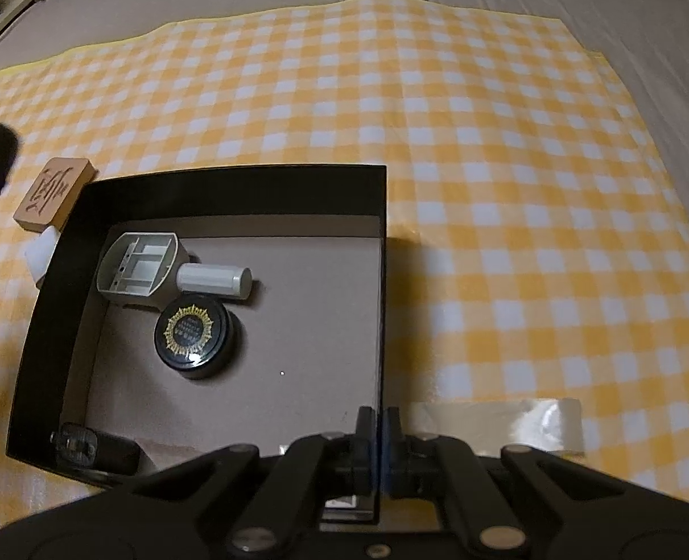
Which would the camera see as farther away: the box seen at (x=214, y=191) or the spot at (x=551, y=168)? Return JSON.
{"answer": "spot at (x=551, y=168)"}

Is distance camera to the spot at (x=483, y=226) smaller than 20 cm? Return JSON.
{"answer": false}

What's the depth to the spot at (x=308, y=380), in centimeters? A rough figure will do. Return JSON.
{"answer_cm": 24}

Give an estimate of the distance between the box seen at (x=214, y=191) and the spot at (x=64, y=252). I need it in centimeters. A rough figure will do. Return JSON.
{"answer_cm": 10}

